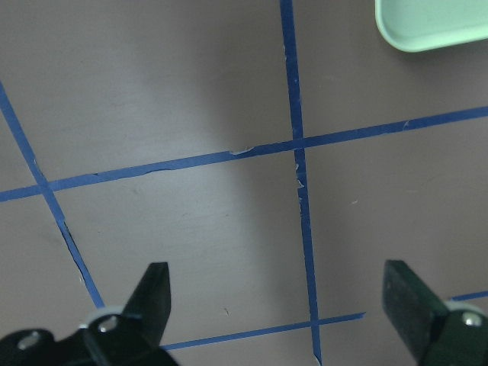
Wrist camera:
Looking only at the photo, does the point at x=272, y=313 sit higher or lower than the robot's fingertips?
lower

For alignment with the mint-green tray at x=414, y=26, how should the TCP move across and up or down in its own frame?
4.7 inches right / 5.3 inches up

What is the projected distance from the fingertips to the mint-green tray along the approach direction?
6.5 inches

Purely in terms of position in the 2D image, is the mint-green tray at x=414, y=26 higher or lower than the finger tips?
higher

